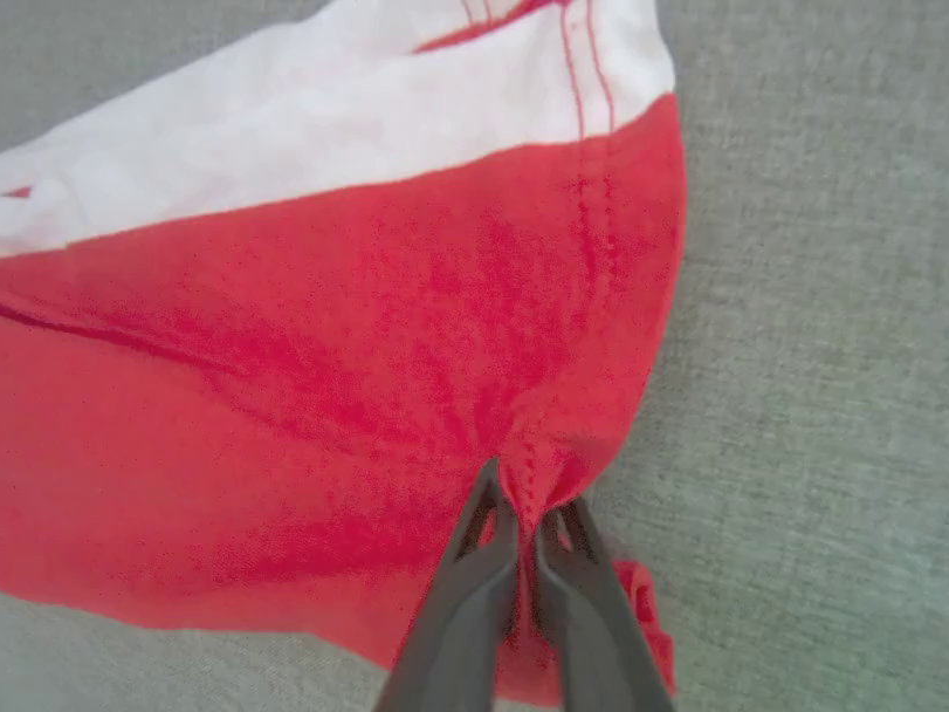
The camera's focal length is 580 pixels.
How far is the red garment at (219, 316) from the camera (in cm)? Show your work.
True span ≈ 13.9 cm
Opposite edges: (219, 50), (219, 629)
Span in pixels = 629 − 50 = 579 px
Distance = focal length × true span / span in pixels = 580 × 13.9 / 579 = 13.9 cm
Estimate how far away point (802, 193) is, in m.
0.092
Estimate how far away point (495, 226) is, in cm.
10.7
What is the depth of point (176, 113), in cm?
13.3
